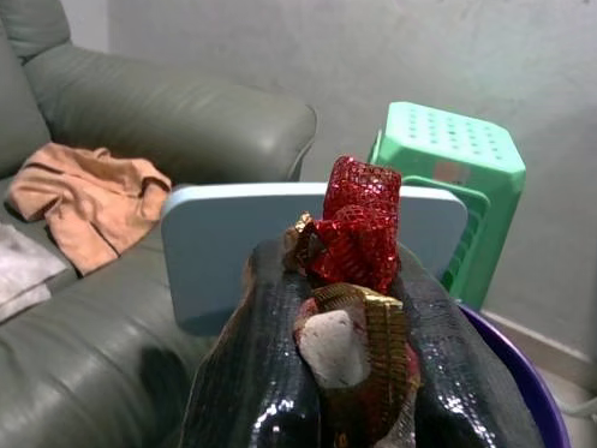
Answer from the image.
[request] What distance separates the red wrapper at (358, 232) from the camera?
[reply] 6.8 cm
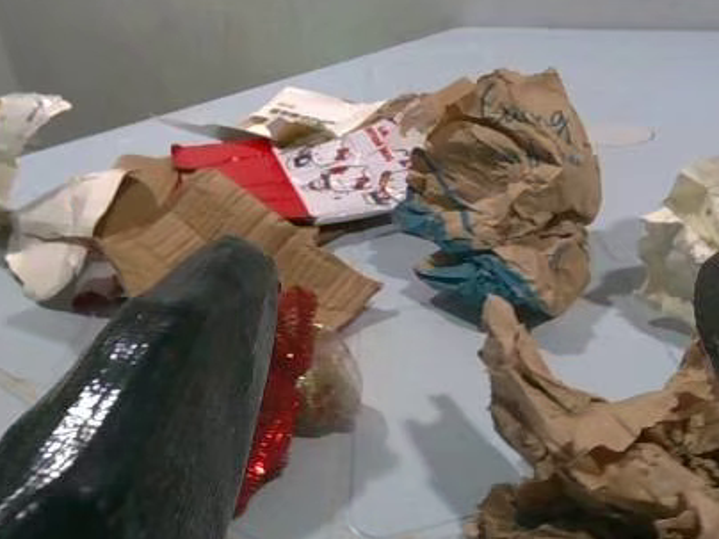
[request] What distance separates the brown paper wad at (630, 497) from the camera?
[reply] 13.2 cm
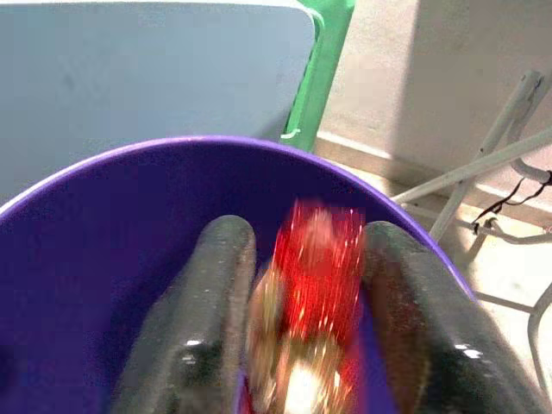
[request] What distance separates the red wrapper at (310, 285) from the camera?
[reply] 8.3 cm
